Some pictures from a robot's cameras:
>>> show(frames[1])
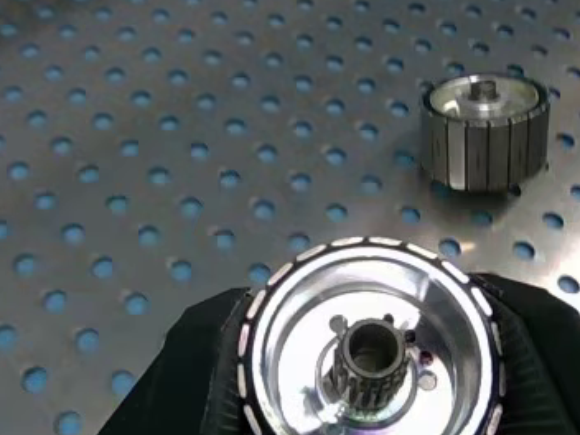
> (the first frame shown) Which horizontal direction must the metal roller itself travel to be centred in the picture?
left
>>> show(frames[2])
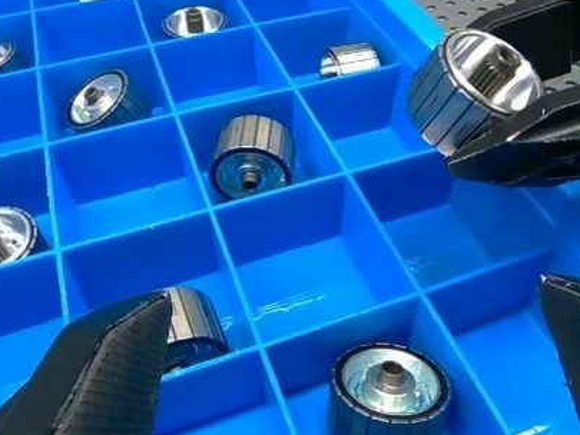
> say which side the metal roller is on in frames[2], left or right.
right
